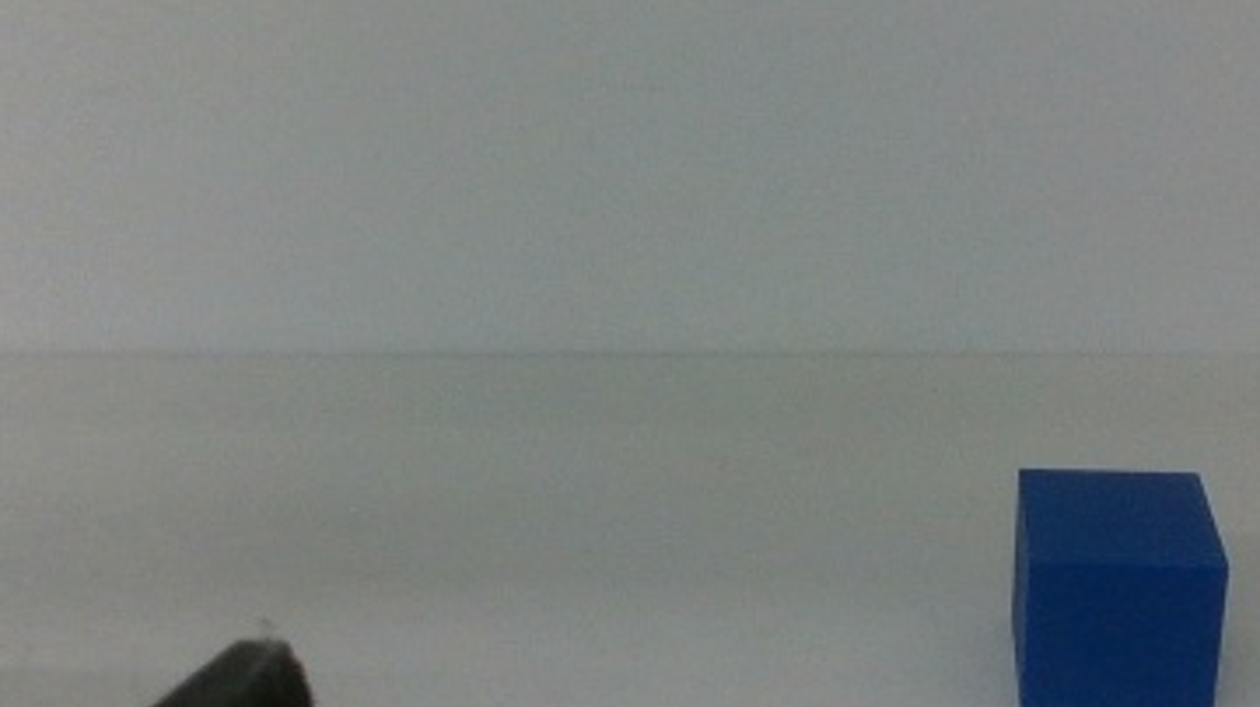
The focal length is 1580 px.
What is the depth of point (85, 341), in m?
0.690
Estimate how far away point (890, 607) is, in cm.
48.5
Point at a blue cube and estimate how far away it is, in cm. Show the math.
Pixel: (1121, 561)
Edges: (1016, 591), (1223, 601)
Apparent size = sqrt((1223 - 1016)**2 + (601 - 591)**2) = 207 px
Real size ~ 5.2 cm
Distance = focal length * real size / apparent size = 1580 * 5.2 / 207 = 39.7 cm
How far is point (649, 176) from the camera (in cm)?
64.1
